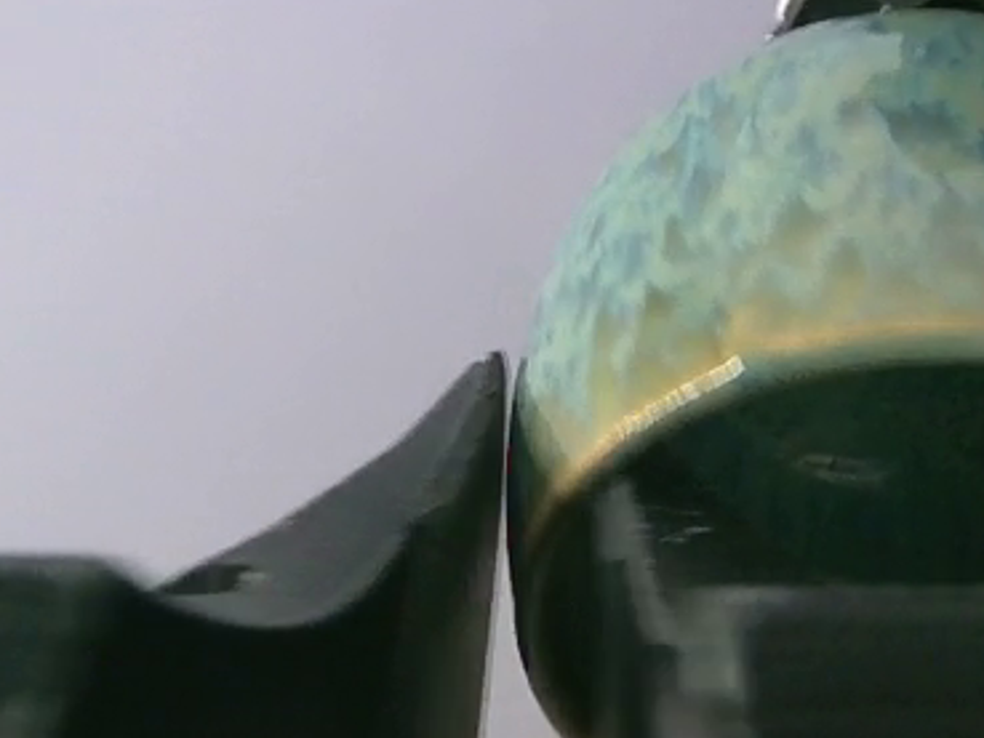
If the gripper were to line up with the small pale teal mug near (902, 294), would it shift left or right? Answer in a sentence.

From the hand's current position, the small pale teal mug near (902, 294) is to the right.

